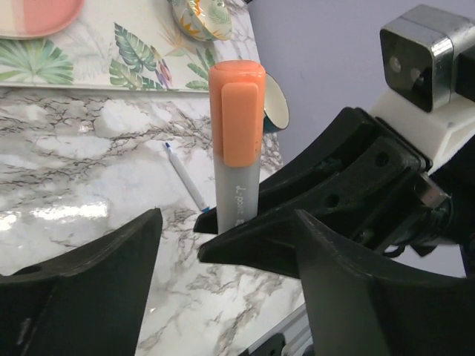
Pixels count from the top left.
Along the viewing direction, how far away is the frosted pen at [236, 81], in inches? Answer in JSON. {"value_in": 4.4}
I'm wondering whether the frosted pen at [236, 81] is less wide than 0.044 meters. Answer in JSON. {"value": true}
